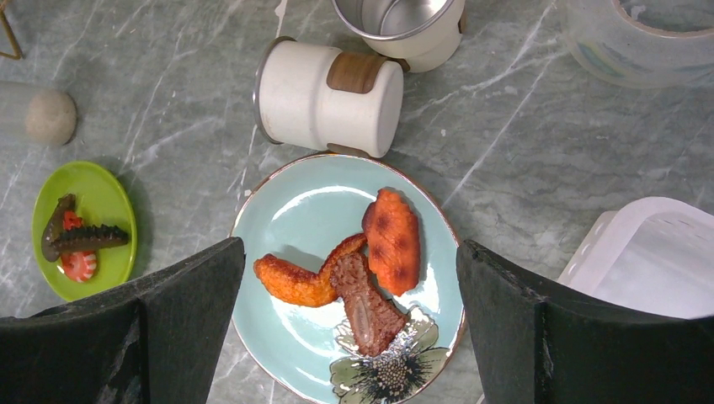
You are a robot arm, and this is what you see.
What's the 3D distance the spot at 226,156 to the spot at 450,133 in millimetres? Just the number. 202
Guess how far the spot at 272,159 is from the lens. Answer in millimetres. Just the number. 320
Roughly how far is the spot at 94,174 from the spot at 272,159 in the actual scene in millimetres? Just the number. 207
Could you check if the spot at 94,174 is closer to the camera than 210mm? no
